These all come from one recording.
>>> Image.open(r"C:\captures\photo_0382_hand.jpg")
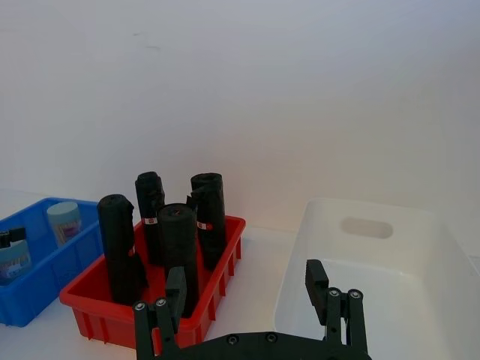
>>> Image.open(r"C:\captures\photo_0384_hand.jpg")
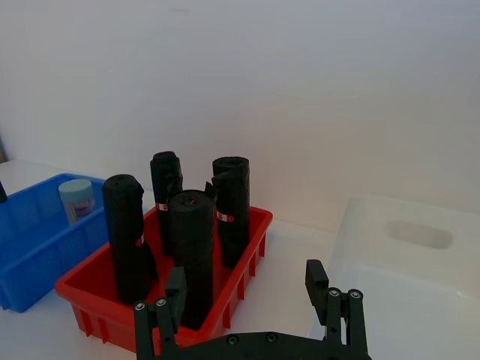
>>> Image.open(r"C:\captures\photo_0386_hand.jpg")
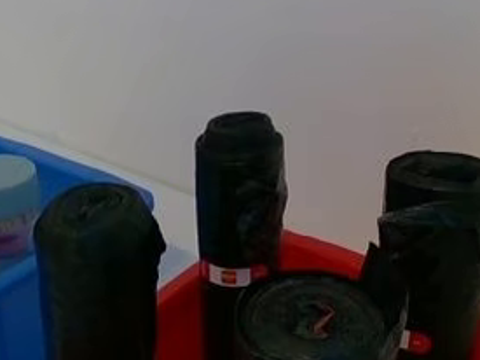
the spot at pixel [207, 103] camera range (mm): 541
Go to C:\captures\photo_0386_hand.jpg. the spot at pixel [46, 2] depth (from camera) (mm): 610
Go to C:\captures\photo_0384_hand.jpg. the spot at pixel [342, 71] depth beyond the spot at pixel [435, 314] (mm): 67
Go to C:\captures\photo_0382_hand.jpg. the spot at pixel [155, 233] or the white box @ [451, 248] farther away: spot at pixel [155, 233]
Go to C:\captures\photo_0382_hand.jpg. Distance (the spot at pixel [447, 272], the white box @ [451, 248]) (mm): 31
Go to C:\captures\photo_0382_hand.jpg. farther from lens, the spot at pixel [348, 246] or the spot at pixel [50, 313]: spot at pixel [348, 246]
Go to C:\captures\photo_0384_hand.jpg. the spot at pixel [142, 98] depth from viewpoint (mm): 571
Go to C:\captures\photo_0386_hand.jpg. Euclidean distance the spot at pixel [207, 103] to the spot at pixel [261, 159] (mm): 244
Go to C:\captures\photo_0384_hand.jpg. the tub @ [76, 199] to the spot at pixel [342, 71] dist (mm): 456
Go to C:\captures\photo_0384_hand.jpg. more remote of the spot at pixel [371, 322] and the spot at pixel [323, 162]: spot at pixel [323, 162]
